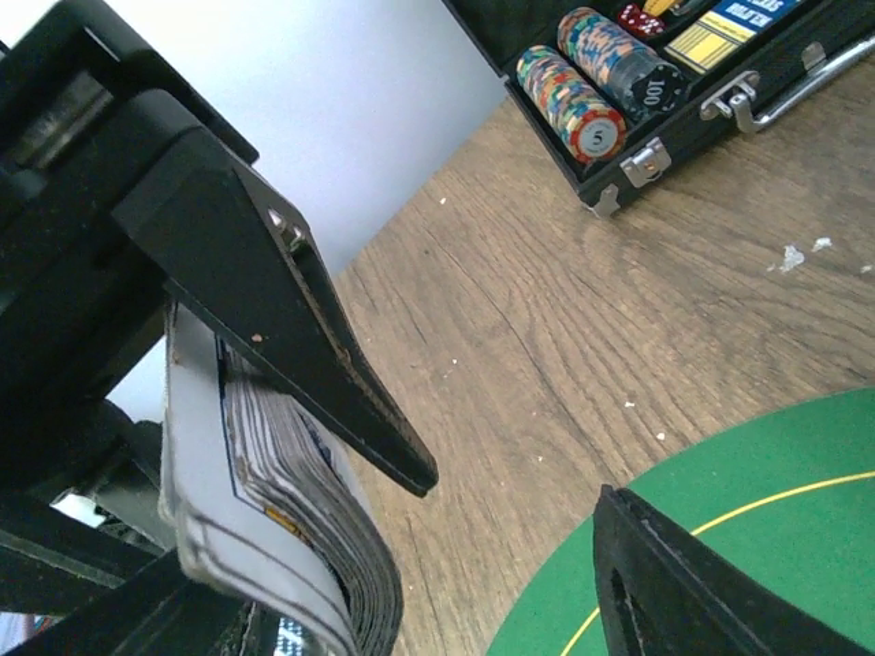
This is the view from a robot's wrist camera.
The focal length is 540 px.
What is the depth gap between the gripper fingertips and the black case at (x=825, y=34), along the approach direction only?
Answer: 27.1 cm
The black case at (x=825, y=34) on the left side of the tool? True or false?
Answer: false
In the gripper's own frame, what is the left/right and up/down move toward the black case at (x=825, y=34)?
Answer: 21.4 cm to the right and 9.5 cm up
